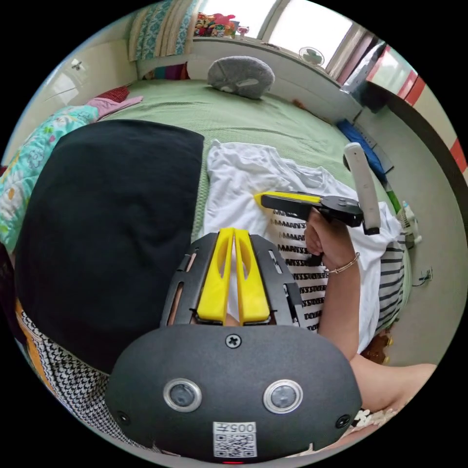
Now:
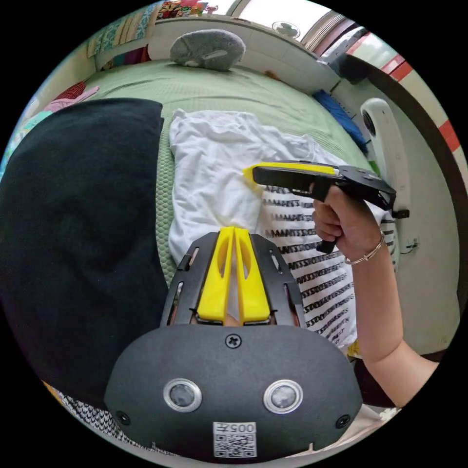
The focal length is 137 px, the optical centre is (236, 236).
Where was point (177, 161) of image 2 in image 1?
[211, 183]
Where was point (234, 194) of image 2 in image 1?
[249, 213]
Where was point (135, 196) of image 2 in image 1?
[182, 203]
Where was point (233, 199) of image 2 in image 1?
[249, 217]
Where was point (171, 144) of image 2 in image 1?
[208, 169]
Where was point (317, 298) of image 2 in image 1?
[312, 310]
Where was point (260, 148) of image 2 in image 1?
[277, 179]
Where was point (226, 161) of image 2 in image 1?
[248, 187]
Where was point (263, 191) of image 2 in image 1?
[274, 214]
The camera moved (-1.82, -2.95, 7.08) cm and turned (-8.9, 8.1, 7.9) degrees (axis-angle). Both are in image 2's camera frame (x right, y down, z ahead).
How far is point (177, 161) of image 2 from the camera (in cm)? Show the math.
Same point in image 1: (211, 183)
Lens distortion: too large to triangulate
Depth by eye ~ 20.7 cm
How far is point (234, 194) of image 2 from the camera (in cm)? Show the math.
Same point in image 1: (249, 213)
Lens distortion: small
With the camera's turn undone = (249, 213) rotated by (8.9, -8.1, -7.9) degrees = (225, 190)
Shift in x = 225 - 234 = -9 px, too small to triangulate
Depth by eye ~ 25.2 cm
